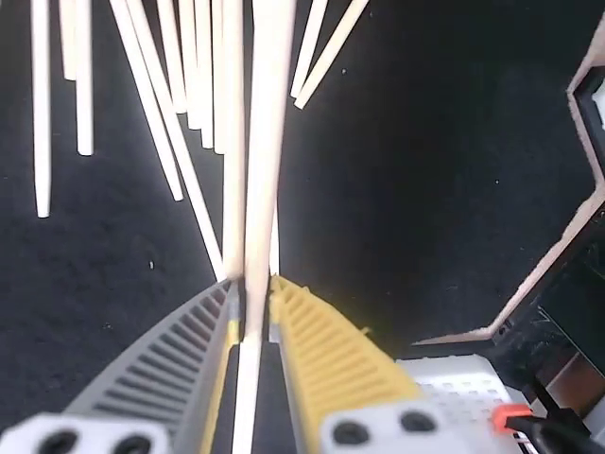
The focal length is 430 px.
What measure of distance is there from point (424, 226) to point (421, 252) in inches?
0.58

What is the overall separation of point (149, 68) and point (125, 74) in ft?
0.040

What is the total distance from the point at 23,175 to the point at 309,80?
0.149 m

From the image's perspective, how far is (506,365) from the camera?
25.5 centimetres

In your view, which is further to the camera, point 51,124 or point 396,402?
point 51,124

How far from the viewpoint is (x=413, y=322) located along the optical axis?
0.806 ft

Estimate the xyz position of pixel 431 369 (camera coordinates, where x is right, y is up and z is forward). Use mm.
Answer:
(80, -85, 248)

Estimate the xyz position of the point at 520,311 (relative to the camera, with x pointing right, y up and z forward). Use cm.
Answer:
(12.8, -5.1, 24.1)

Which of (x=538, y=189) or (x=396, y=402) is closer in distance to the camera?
(x=396, y=402)

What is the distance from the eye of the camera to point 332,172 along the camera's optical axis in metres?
0.215

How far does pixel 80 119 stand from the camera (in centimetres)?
20.4

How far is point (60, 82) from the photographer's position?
0.649 feet

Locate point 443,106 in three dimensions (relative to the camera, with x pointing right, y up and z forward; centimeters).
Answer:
(7.1, 5.4, 20.2)

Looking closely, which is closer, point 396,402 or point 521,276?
point 396,402

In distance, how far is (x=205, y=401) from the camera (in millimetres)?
92

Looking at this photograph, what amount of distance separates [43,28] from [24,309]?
0.499 ft

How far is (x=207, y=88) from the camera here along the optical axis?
19.7cm

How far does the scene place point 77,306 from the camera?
24.3 cm

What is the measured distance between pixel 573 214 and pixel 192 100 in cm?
19.8

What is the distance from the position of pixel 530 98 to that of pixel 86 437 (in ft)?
0.703

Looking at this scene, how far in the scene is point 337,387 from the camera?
8.7cm
